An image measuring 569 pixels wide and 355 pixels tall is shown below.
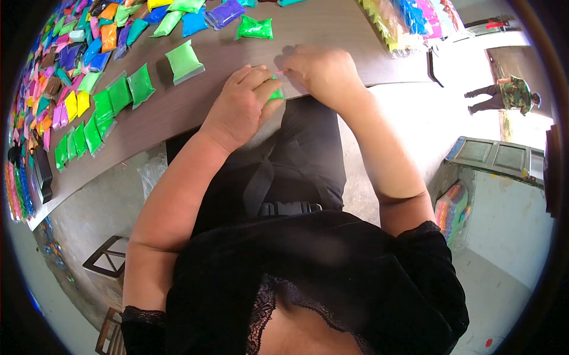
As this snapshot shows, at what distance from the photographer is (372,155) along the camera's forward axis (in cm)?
24.5

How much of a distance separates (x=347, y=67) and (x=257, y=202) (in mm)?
232

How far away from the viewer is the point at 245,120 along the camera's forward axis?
0.764 feet

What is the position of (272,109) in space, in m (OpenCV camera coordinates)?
(-0.015, -0.095, 0.266)

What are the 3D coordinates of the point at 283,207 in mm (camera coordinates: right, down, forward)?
(3, 55, 276)

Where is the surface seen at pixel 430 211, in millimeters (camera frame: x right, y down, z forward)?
(234, 62, 210)

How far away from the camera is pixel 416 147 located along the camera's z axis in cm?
113.5

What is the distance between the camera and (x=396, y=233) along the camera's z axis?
8.21 inches

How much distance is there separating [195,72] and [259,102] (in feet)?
0.429

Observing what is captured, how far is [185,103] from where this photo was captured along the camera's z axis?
0.256 metres

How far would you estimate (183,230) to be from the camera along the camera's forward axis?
0.223 metres

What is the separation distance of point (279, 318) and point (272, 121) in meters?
0.880

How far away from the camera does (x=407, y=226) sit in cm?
20.4

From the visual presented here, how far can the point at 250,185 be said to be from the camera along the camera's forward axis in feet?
0.901

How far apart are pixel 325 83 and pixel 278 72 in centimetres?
10.6

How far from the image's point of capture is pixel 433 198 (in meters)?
1.269
